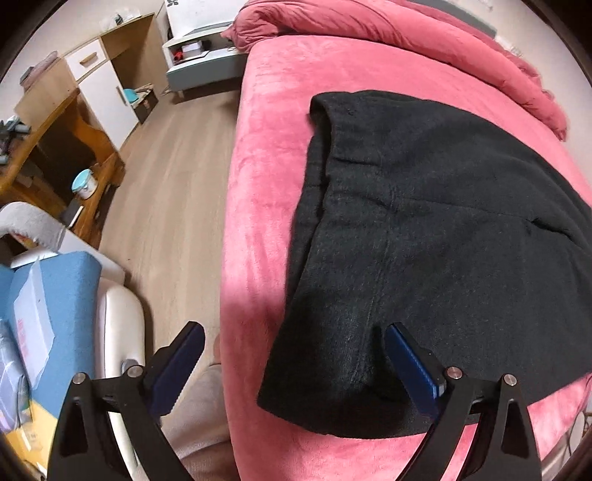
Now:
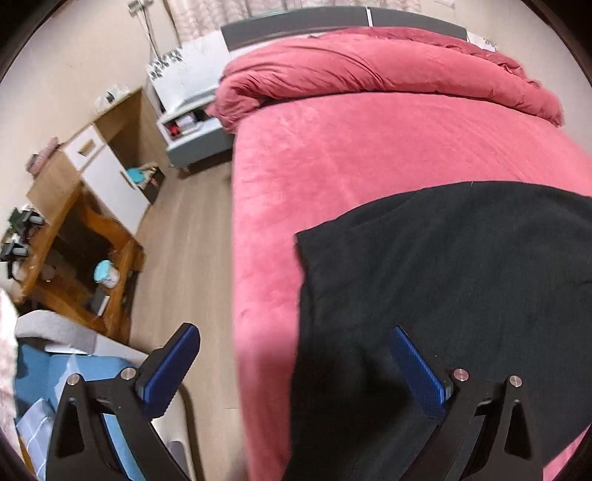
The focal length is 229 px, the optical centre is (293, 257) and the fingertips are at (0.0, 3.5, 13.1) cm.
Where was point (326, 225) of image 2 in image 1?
[343, 93]
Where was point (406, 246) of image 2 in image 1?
[414, 123]
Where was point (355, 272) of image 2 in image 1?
[370, 125]
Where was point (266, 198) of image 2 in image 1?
[281, 84]
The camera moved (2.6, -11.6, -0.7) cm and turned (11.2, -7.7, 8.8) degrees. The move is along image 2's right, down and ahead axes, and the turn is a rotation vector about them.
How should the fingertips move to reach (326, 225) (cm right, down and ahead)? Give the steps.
Same point in image 1: (343, 93)
Lens distortion: too large to triangulate
Estimated depth ≈ 23.0 cm
Right of the camera = (x - centre x) × depth / focal length = (326 - 293) × 23.0 / 229 = 3.3 cm
Down from the camera = (y - centre y) × depth / focal length = (225 - 257) × 23.0 / 229 = -3.2 cm
From the fingertips = (right, down, depth) - fingertips = (3.3, -3.2, 23.0) - (0.0, 3.5, 13.1) = (3.3, -6.7, 9.9) cm
If I closed now, would that point be between the fingertips? no
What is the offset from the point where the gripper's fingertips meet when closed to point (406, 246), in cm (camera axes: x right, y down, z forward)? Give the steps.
Same point in image 1: (414, 123)
Lens distortion: too large to triangulate
Estimated depth ≈ 20.2 cm
Right of the camera ≈ 10.9 cm
Down from the camera ≈ -1.0 cm
From the fingertips = (right, down, depth) - fingertips = (10.9, -1.0, 20.2) - (0.0, 3.5, 13.1) = (10.9, -4.5, 7.1) cm
If I closed now, would that point be between the fingertips? no
